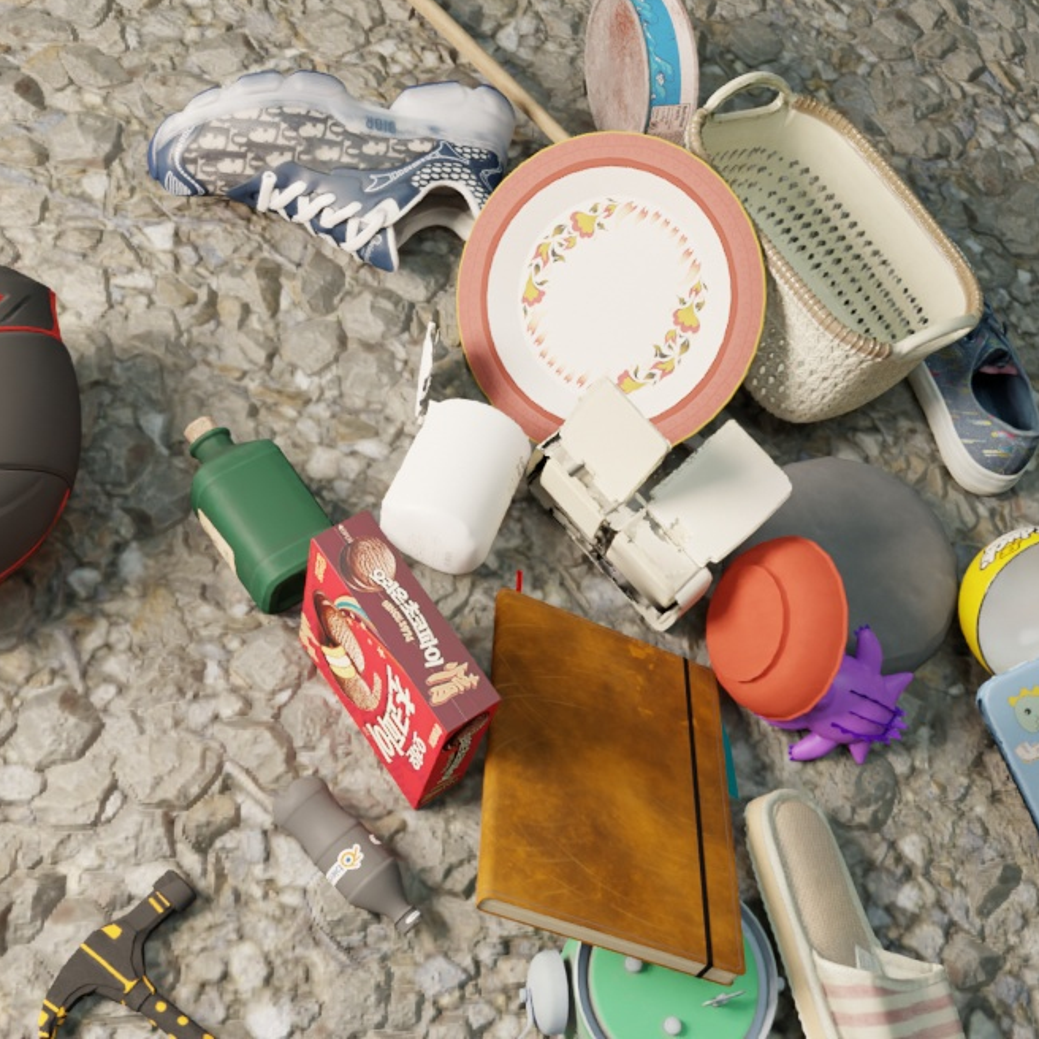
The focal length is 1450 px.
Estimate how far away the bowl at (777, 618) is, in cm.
94.8
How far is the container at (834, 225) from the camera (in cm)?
107.9
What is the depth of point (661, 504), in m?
0.896
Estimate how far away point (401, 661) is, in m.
0.839
